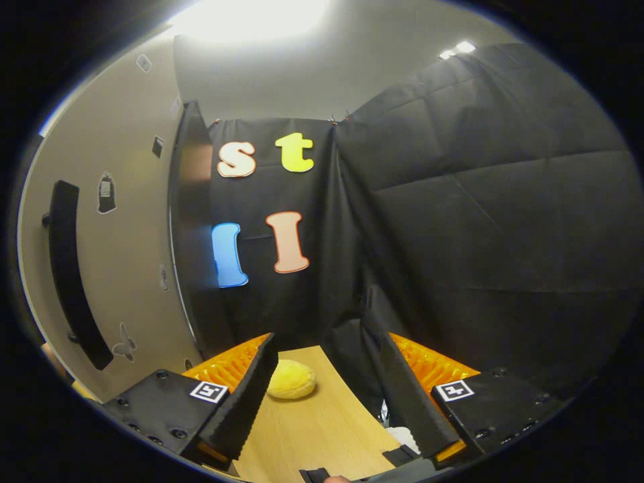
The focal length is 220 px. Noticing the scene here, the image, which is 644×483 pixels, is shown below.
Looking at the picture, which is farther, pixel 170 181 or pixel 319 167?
pixel 319 167

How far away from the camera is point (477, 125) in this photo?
41.2cm

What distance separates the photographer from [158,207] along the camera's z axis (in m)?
0.28

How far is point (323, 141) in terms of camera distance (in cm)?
110.2

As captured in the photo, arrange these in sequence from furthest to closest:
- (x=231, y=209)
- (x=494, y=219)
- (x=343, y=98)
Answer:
(x=343, y=98) > (x=231, y=209) > (x=494, y=219)

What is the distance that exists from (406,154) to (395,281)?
0.54 m

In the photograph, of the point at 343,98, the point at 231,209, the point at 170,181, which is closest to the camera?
the point at 170,181

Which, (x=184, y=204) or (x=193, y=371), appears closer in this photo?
(x=193, y=371)

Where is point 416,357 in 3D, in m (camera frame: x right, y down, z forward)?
(0.054, 0.075, 0.097)

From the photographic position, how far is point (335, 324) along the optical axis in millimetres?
987

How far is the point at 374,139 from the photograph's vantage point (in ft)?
2.67

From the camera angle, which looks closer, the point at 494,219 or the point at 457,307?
the point at 494,219

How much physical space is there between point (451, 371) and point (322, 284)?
97.3 centimetres

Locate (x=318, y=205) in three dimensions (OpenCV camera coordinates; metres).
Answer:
(-0.019, -0.204, 1.058)

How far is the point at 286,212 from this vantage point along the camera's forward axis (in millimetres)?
991

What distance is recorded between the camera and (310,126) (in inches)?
42.77

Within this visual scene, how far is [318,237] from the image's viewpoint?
3.426 ft

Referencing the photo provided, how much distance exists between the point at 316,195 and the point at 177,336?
0.93 m

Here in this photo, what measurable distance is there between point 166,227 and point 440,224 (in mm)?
677

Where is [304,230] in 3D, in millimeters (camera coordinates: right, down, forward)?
(-82, -60, 1016)

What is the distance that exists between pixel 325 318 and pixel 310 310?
0.300 feet

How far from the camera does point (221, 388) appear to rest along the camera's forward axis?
2.48 inches

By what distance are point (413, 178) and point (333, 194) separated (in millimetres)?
497
